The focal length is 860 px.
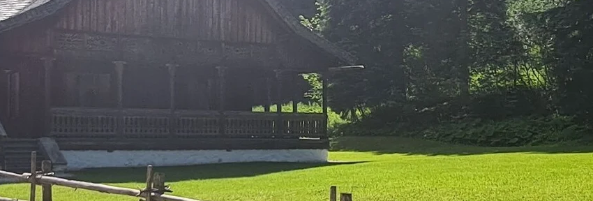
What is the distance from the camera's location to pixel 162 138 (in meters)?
24.3

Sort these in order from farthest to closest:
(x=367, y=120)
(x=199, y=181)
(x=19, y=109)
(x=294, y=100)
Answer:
(x=367, y=120)
(x=294, y=100)
(x=19, y=109)
(x=199, y=181)

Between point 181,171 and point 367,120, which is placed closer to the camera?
point 181,171

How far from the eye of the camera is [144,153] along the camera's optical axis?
23601 mm

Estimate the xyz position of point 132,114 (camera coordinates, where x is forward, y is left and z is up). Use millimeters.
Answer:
(23837, 4602, -381)

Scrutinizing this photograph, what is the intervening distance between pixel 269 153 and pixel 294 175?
6.66 metres

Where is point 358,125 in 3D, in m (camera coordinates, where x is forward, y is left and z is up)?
(40.56, -2.85, -1.16)

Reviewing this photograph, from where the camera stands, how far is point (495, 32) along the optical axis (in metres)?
40.3

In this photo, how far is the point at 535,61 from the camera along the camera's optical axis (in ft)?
132

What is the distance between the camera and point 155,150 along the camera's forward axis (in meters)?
23.9

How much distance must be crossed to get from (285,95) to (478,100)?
824cm

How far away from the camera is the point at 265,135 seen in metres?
26.1

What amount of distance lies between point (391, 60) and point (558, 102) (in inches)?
314

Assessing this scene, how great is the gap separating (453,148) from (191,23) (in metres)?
10.3

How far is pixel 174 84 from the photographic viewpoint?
24946 mm

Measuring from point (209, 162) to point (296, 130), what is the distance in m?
3.26

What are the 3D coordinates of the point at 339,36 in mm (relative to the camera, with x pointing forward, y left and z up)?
(40737, -1977, 2995)

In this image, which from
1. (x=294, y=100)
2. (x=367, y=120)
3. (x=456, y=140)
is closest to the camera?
(x=294, y=100)

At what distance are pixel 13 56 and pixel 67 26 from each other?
1.67m

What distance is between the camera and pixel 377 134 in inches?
1526

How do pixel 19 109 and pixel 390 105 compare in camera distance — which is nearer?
pixel 19 109

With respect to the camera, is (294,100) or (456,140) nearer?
(294,100)

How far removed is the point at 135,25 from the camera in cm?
2426
